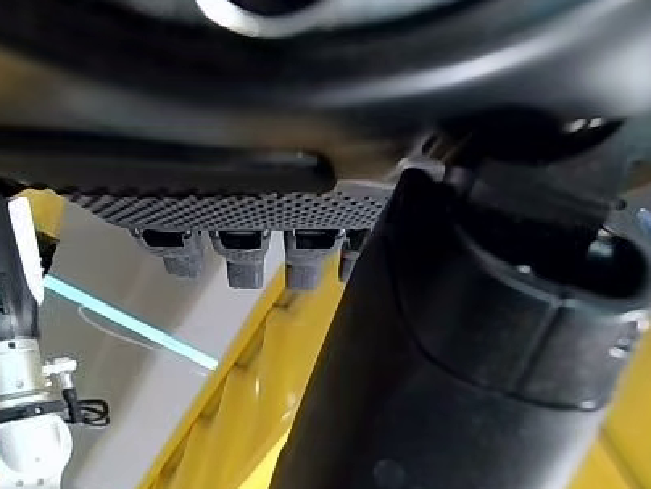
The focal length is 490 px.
What is the distance between the camera and the surface at (387, 210) in mm?
=> approx. 68 millimetres
How far does the surface at (339, 76) lie from the point of view of this shot in mm?
=> approx. 53 millimetres
Quick one: depth of the surface at (345, 158) in mm?
=> approx. 65 millimetres
the camera and the surface at (453, 352) more than 30 millimetres apart? Return a boolean.
=> true
distance camera the surface at (253, 178)
(in mm)
=> approx. 68 millimetres
What's the distance from my viewpoint to the surface at (527, 447) in mm?
=> approx. 60 millimetres
